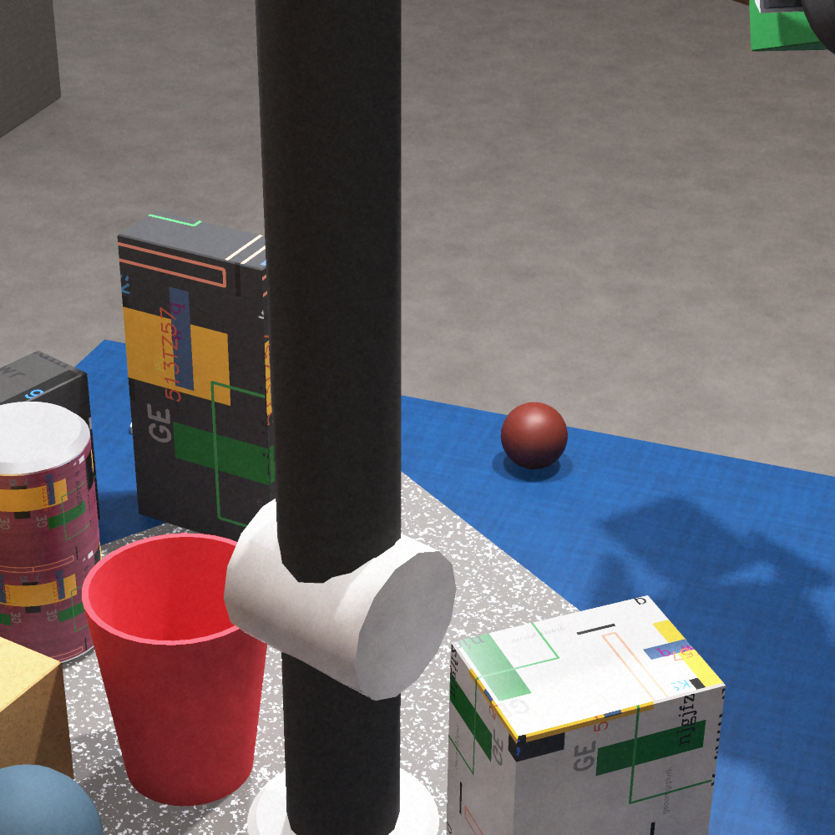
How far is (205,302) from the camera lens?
972 mm

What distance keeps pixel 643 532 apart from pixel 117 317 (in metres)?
1.799

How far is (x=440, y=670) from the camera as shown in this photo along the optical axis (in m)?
0.947

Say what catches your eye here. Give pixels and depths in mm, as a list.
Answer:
- cup (175, 685): 811 mm
- ball (533, 435): 1093 mm

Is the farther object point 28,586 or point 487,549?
point 487,549

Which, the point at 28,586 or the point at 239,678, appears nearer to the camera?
the point at 239,678

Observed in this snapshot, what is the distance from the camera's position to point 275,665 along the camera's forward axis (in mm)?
950

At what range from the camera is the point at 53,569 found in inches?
36.00

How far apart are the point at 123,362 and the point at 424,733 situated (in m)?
0.422

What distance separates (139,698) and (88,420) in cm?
24.7

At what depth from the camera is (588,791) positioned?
0.681m

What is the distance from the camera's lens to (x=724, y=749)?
900 millimetres

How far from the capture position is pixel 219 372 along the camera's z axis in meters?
0.990

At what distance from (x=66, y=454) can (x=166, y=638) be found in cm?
10.0

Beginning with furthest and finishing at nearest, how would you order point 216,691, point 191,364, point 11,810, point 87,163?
1. point 87,163
2. point 191,364
3. point 216,691
4. point 11,810

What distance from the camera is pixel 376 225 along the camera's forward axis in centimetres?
64.5

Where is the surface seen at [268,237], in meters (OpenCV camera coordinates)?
(-0.052, -0.063, 0.657)

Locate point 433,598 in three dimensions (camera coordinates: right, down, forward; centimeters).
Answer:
(0.6, 7.1, 73.8)
